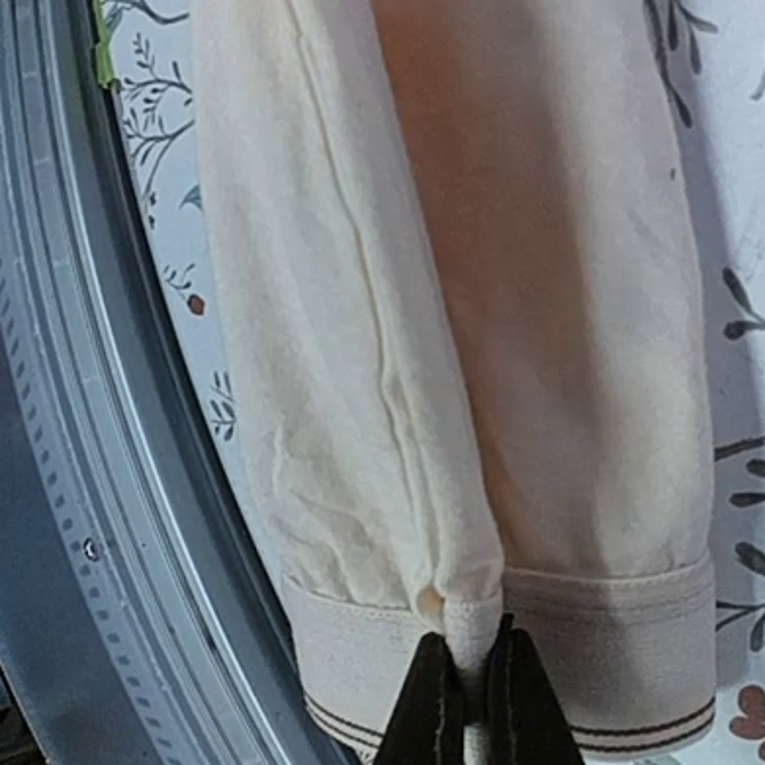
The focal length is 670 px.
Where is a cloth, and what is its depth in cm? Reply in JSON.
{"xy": [450, 227], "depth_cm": 10.5}
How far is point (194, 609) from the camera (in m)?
0.203
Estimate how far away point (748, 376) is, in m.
0.095
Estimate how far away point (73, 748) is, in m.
0.371
